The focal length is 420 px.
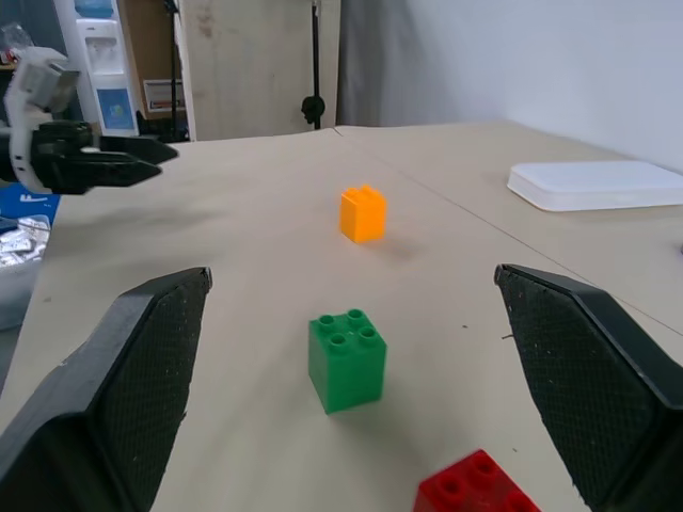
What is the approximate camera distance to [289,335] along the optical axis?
261 mm

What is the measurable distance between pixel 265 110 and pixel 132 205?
70.6 cm

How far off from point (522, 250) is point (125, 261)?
332 mm

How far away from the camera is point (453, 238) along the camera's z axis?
38.7cm

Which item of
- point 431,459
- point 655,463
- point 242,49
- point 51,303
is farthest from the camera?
point 242,49

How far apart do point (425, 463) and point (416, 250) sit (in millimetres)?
205

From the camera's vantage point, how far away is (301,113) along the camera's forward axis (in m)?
1.096

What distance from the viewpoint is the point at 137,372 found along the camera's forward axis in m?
0.065

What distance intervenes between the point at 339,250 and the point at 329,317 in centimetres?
15.0

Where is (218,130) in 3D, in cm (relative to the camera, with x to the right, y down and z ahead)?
(-28.8, -30.0, 103.5)

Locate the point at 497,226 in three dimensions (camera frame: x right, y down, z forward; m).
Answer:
(0.158, -0.025, 0.411)

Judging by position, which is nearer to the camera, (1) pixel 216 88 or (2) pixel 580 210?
(2) pixel 580 210

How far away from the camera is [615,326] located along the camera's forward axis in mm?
68

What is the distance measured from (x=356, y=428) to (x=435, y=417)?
41 millimetres

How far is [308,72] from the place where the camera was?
1055 mm

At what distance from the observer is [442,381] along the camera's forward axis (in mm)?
233

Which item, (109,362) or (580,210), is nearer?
(109,362)

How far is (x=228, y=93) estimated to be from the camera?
100.1cm

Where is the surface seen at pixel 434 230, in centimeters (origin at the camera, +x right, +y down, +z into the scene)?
(9.3, -2.1, 40.0)

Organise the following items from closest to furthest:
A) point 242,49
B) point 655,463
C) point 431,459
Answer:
point 655,463 < point 431,459 < point 242,49

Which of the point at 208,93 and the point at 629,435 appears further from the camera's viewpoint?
the point at 208,93

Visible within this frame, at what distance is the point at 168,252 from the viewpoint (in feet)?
1.130

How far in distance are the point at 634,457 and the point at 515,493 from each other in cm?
9.5
